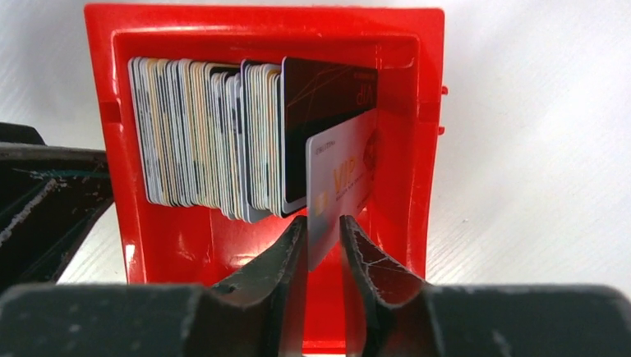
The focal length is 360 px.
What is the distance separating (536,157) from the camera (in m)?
0.208

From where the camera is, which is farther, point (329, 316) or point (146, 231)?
point (329, 316)

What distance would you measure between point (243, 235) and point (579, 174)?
20.9 cm

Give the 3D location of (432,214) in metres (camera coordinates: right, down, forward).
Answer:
(0.072, 0.022, 0.217)

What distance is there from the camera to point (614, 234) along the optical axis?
221 mm

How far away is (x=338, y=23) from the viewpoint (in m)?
0.118

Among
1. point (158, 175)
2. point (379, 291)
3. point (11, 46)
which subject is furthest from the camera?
point (11, 46)

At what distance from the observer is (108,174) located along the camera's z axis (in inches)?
5.62

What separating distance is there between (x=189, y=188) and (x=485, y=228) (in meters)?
0.178

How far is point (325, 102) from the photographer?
0.146 meters

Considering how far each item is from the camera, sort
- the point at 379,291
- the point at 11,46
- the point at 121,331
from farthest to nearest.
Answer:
the point at 11,46 > the point at 379,291 > the point at 121,331

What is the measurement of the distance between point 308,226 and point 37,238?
3.59 inches

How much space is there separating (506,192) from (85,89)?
25.0cm

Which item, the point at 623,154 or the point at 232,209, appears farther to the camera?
the point at 623,154

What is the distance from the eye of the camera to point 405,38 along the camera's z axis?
120 mm

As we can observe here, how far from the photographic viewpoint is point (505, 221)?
8.58 inches

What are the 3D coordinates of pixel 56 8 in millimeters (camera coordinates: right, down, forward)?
(-134, -88, 187)

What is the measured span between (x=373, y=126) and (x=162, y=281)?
12.2 centimetres

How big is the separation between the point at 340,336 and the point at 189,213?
0.342ft

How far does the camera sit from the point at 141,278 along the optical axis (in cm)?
14.0

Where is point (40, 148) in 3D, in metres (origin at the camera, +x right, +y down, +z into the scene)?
(-0.091, -0.010, 0.120)

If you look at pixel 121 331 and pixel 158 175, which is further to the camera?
pixel 158 175

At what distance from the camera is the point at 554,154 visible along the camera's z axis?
20.7 cm
